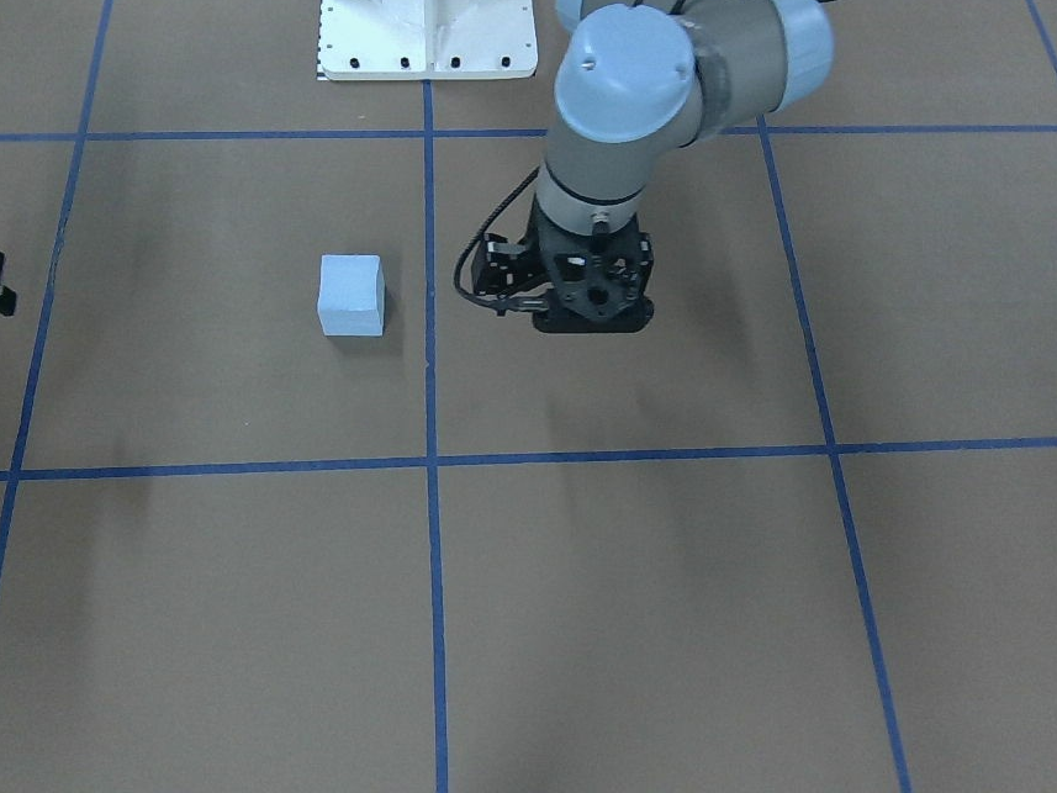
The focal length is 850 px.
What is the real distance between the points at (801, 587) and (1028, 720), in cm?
21.9
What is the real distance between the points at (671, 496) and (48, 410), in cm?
61.9
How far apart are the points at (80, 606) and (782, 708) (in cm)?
63.2
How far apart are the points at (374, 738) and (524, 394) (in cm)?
34.9
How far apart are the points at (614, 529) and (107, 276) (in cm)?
58.8
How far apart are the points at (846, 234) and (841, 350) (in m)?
0.148
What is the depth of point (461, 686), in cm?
75.0
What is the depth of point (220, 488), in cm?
81.5
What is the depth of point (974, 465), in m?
0.857
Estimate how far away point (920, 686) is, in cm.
77.0
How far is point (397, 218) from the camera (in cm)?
95.1
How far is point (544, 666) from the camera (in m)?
0.758
